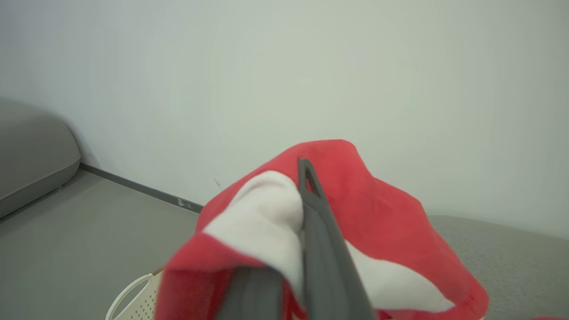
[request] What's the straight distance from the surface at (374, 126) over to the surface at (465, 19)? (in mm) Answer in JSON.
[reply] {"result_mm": 190}
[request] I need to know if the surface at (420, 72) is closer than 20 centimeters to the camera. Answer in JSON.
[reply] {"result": false}
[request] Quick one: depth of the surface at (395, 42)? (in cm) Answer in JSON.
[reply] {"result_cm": 32.5}
